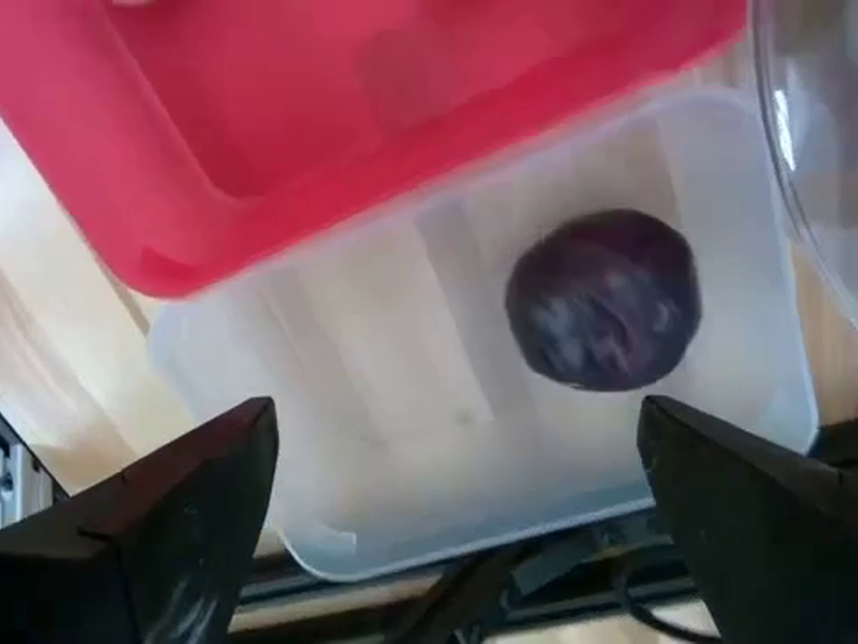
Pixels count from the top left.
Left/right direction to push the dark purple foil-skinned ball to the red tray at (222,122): left.
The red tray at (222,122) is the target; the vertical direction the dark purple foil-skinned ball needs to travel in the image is up.
